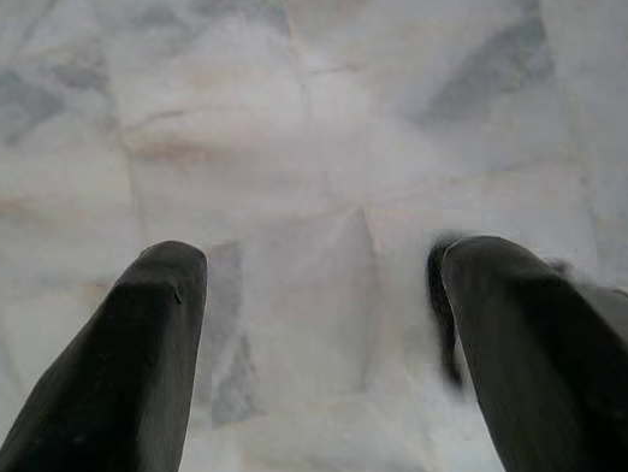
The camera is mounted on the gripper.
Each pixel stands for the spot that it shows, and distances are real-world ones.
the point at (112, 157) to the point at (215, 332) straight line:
292 mm
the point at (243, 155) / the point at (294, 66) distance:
138 mm
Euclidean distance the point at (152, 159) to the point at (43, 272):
238 mm
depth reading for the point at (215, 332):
673 mm
